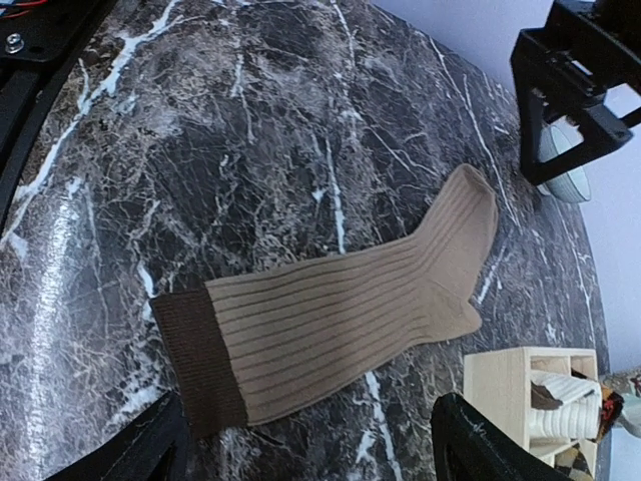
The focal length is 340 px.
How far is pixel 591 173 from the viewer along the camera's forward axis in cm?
48.6

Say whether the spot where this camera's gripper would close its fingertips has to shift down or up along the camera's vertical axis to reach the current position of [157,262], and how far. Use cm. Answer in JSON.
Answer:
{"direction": "up", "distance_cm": 4.2}

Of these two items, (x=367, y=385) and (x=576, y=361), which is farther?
(x=576, y=361)

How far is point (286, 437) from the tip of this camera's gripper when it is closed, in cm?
7.7

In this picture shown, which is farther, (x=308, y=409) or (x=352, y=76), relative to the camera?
(x=352, y=76)

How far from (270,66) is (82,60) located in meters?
0.14

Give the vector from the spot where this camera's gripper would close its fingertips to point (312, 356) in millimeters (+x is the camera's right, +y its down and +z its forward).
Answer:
(1, 9, 82)

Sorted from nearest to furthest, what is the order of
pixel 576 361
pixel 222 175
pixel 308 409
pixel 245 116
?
pixel 308 409, pixel 222 175, pixel 245 116, pixel 576 361

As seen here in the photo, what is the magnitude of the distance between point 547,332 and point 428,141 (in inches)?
9.28

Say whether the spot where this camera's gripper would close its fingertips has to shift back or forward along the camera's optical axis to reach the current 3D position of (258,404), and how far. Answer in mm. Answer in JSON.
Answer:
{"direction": "forward", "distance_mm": 61}

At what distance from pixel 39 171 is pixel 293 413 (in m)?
0.18

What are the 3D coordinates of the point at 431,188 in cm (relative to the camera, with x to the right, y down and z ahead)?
(9.9, -4.3, 27.0)

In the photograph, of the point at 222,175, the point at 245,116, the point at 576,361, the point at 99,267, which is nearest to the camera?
the point at 99,267

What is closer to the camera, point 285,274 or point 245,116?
point 285,274

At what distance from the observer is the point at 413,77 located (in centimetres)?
32.7

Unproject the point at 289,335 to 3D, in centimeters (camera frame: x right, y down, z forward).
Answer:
(-1.1, 4.9, 17.4)

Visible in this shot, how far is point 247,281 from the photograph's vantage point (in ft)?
0.57

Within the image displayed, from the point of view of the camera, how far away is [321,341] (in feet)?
0.59

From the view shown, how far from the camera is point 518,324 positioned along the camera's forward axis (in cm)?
27.3

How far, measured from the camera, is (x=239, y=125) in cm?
20.4

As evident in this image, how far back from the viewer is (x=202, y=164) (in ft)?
0.60

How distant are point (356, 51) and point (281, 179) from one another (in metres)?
0.18

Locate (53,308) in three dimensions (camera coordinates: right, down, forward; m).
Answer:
(-0.117, 0.030, 0.124)

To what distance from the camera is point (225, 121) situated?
0.656 feet

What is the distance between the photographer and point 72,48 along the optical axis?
16.3 centimetres

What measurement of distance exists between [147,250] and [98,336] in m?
0.05

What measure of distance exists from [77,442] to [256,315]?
110 mm
